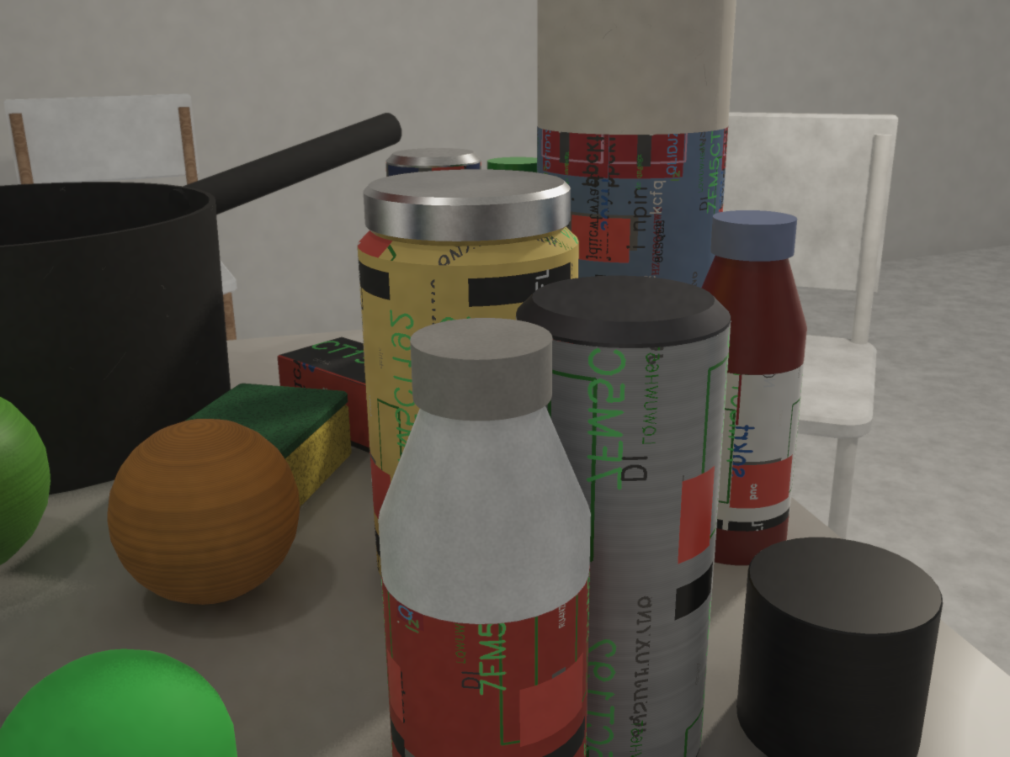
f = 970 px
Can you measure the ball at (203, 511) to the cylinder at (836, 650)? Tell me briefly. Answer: Close to 20.0 cm.
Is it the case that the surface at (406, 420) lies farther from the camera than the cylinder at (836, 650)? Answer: yes
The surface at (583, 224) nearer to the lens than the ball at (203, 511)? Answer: no
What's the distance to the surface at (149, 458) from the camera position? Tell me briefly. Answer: Roughly 33.2 cm.
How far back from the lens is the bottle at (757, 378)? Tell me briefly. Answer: Around 35.3 cm.
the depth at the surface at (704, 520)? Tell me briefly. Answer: Approximately 24.3 cm.
